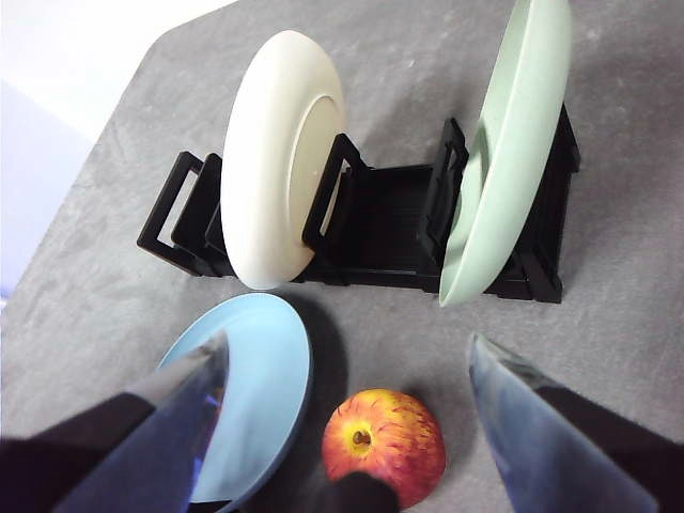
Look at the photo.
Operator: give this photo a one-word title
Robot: tabletop
Operator: What's the camera-distance offset of the rack @ <374, 230> beyond the white plate @ <280, 160> in millimeters?
Robot: 130 millimetres.
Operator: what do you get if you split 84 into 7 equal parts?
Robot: each part would be 12.
Operator: Hey, which is nearer the camera, the spot at <565, 435> or the apple @ <385, 444>?
Robot: The spot at <565, 435>.
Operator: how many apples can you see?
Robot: just one
Operator: Along the viewing direction, how far away is the green plate @ <503, 149> in millimeters?
Robot: 205 millimetres.
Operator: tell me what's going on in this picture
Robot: a gripper is reaching over a grey surface with some fruit, a dish near its fingers and a black rack holding a couple more dishes.
